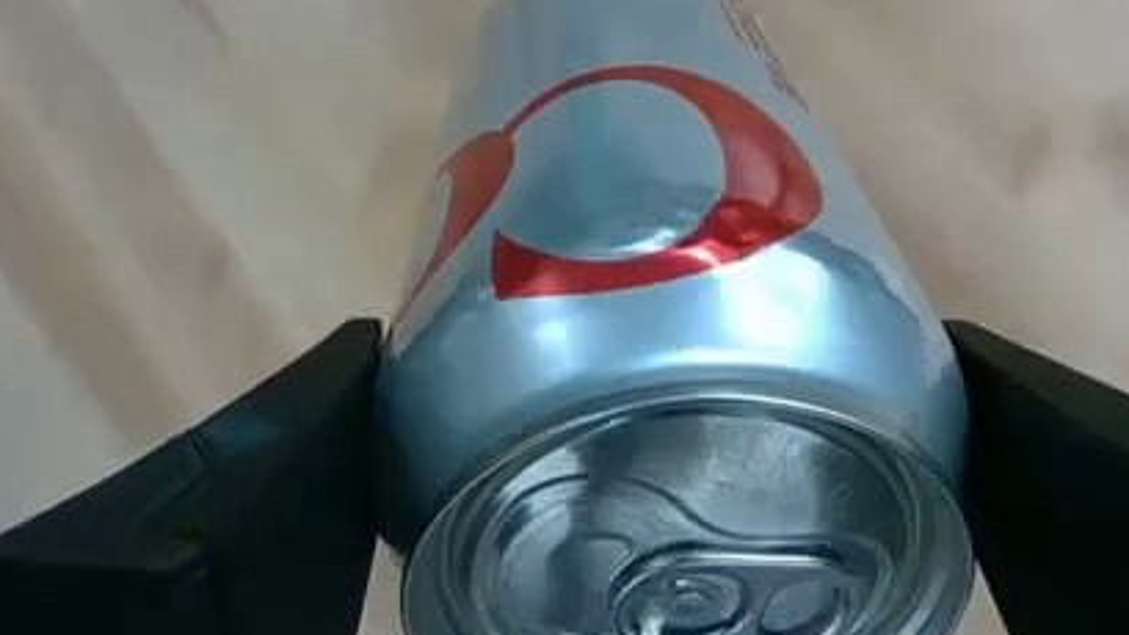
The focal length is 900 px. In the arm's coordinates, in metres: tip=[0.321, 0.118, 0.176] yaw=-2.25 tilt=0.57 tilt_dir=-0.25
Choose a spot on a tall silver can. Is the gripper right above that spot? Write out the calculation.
Tall silver can: pixel (674, 393)
Spot straight below the gripper: (690, 367)
Offset right in the picture ≈ 0.003 m
Offset up in the picture ≈ -0.002 m
Picture right, in the arm's axes = (cos(yaw), sin(yaw)) = (cos(-2.25), sin(-2.25)) = (-0.628, -0.778)
Picture up, in the arm's axes = (-sin(yaw), cos(yaw)) = (0.778, -0.628)
Move = offset right × picture right + offset up × picture up = 0.003 × (-0.628, -0.778) + (-0.002) × (0.778, -0.628) = (-0.003, -0.001) m
New position = tip + move = (0.321, 0.118) + (-0.003, -0.001) = (0.318, 0.117) m
Distance to move = √((-0.003)² + (-0.001)²) = 0.003 m
Lined up (within 0.02 m)? 0.003 < 0.02, so yes
